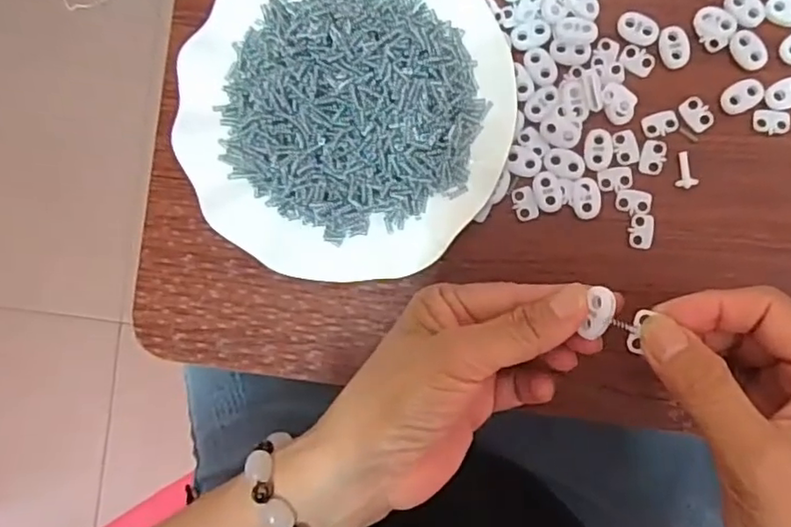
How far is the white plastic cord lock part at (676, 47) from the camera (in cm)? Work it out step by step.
Edges: (674, 26), (674, 69)
Physical size: about 2.4 cm
Apparent size = 69 - 26 = 43 px
Focal length: about 610 px
Depth = focal length * physical size / apparent size = 610 * 2.4 / 43 = 34.0 cm
